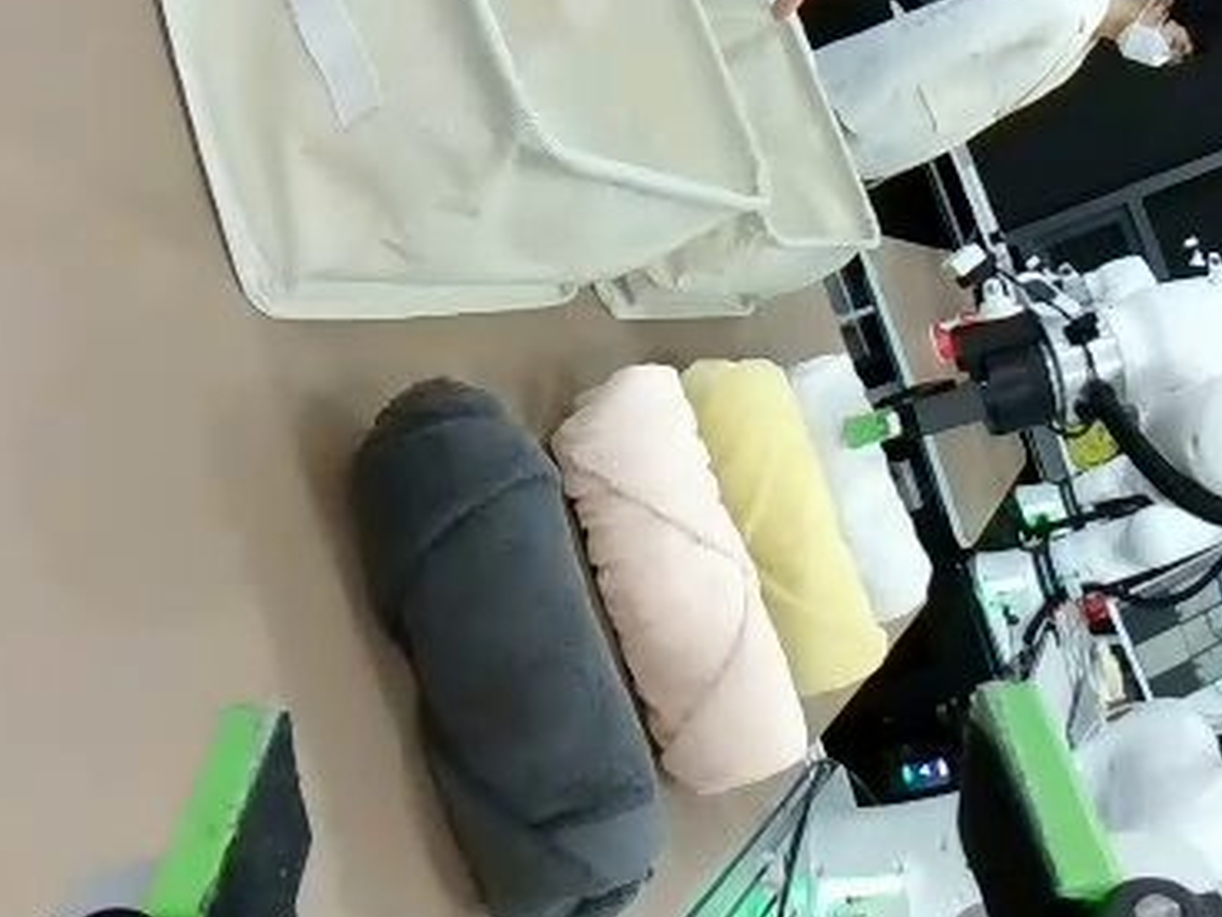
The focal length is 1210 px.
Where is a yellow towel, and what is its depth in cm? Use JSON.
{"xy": [775, 490], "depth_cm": 73.2}
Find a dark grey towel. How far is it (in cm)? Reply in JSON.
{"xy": [539, 755], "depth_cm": 41.4}
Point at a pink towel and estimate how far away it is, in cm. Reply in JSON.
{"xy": [665, 546], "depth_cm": 58.2}
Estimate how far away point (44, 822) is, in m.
0.290
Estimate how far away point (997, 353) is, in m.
0.870
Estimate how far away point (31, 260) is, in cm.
35.3
